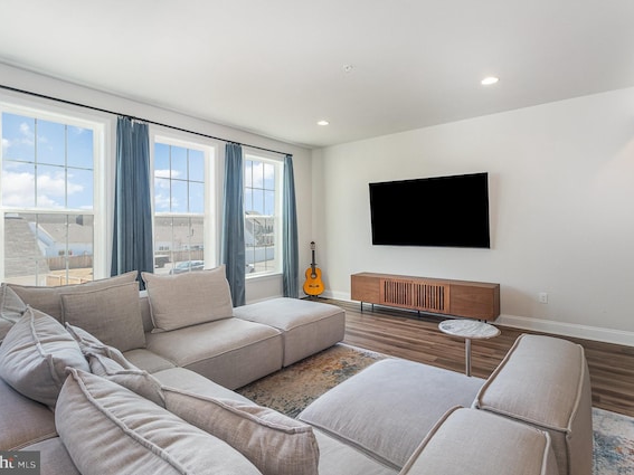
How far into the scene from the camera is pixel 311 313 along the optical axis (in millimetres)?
3142

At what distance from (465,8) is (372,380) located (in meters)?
2.29

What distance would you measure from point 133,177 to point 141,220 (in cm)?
46

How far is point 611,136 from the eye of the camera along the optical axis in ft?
11.4

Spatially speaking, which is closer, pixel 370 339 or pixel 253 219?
pixel 370 339

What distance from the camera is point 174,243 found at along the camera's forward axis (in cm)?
431

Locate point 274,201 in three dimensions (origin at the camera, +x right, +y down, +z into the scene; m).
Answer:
(-0.69, -0.58, 5.64)

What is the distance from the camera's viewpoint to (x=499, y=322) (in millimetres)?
4199

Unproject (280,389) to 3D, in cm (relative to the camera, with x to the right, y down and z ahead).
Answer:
(-27, 111, 254)

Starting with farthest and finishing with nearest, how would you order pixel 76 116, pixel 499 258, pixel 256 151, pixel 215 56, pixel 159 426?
pixel 256 151
pixel 499 258
pixel 76 116
pixel 215 56
pixel 159 426

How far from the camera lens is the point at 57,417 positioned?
88 centimetres

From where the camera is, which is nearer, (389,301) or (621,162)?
(621,162)

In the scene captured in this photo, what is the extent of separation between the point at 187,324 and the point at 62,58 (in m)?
2.38

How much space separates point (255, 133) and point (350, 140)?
57.7 inches

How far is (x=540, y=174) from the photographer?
3.91 m

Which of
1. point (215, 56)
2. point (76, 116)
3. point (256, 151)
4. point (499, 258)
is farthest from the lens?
point (256, 151)

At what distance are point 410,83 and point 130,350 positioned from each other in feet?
10.5

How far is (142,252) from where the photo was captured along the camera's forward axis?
3693 millimetres

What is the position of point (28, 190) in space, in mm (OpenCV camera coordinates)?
(-2617, -426, 3186)

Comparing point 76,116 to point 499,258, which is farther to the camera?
point 499,258

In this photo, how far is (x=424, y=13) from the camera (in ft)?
7.32

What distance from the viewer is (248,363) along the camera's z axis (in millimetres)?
2508

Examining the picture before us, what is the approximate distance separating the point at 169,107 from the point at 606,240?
16.2 ft
